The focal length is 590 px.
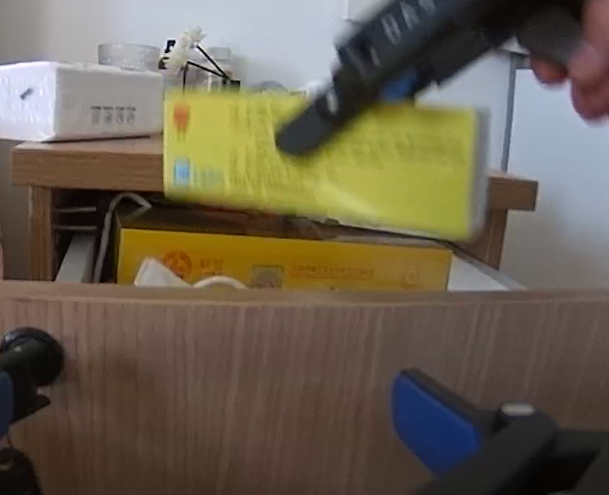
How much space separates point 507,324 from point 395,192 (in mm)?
72

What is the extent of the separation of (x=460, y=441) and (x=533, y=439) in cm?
2.1

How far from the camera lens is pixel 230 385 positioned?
20.5cm

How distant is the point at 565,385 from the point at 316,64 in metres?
0.691

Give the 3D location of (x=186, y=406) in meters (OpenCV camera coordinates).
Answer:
(-0.041, 0.058, 0.203)

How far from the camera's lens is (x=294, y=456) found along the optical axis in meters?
0.219

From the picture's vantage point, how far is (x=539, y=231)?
904 mm

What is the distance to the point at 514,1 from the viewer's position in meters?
0.191

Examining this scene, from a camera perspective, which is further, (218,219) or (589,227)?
(589,227)

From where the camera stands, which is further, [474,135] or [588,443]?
[474,135]

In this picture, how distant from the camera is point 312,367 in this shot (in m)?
0.212

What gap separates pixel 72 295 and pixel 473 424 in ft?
0.453

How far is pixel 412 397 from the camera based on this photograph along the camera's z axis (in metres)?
0.129

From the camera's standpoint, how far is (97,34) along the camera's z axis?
735mm

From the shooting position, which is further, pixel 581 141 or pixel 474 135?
pixel 581 141

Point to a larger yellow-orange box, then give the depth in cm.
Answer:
[284,261], 43.0 cm

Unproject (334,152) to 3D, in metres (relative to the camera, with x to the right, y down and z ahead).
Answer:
(0.014, -0.041, 0.255)

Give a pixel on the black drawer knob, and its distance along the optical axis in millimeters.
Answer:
[51,356], 180 millimeters

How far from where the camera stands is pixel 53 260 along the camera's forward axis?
0.384 m

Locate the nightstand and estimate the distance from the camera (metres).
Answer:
(86, 162), 0.352 metres
